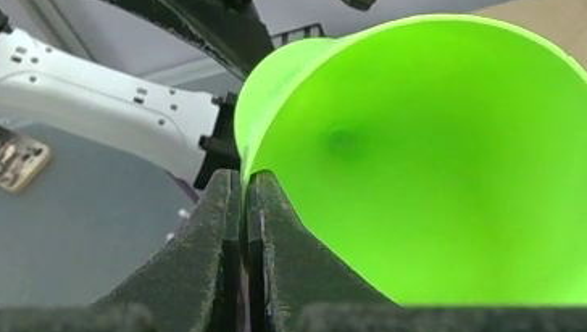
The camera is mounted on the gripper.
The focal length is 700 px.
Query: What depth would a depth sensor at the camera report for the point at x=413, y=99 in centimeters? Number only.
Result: 19
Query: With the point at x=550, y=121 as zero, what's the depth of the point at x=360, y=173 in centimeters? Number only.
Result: 4
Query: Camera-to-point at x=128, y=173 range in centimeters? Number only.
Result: 83
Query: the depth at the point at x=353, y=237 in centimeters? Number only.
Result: 20
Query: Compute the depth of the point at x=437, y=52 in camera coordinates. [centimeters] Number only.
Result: 16
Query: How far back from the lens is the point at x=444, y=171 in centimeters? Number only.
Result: 19
